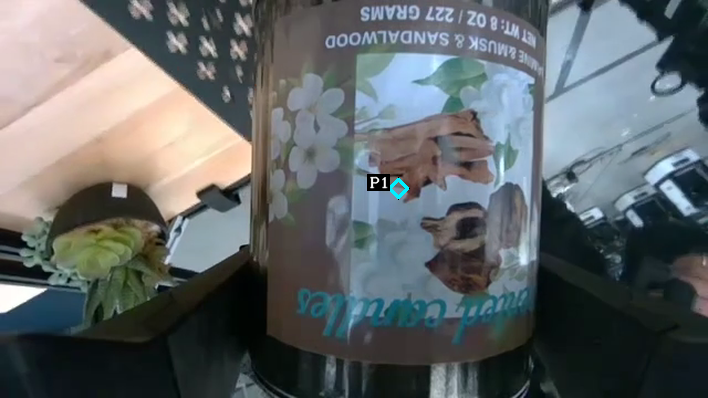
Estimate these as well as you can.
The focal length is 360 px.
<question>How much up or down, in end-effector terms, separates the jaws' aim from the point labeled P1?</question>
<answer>3.5 centimeters up</answer>
